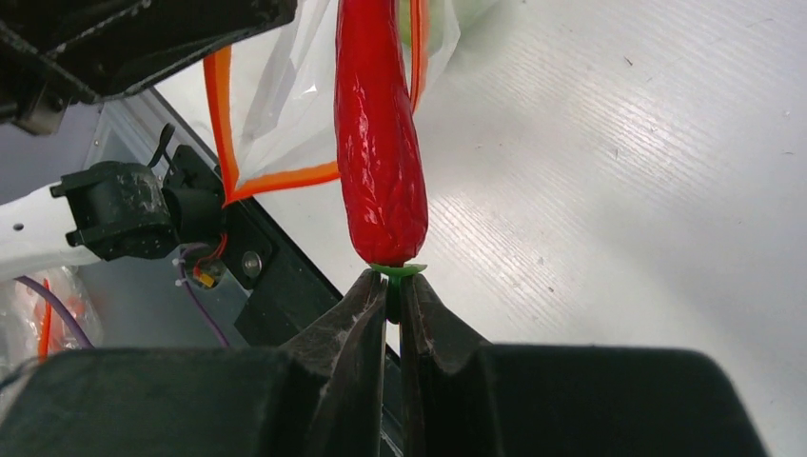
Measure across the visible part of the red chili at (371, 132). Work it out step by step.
Real span ≈ 2.5 cm
Endpoints: (337, 137), (414, 126)
Span in pixels = sqrt((414 - 337)^2 + (137 - 126)^2) = 78 px
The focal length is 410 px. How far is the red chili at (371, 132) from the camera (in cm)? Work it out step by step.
Distance from the camera = focal length * real span / span in pixels = 410 * 2.5 / 78 = 13.1 cm
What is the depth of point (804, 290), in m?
0.244
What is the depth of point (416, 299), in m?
0.108
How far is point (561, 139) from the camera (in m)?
0.304
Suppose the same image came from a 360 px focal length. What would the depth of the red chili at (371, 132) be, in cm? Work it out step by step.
Distance from the camera = focal length * real span / span in pixels = 360 * 2.5 / 78 = 11.5 cm
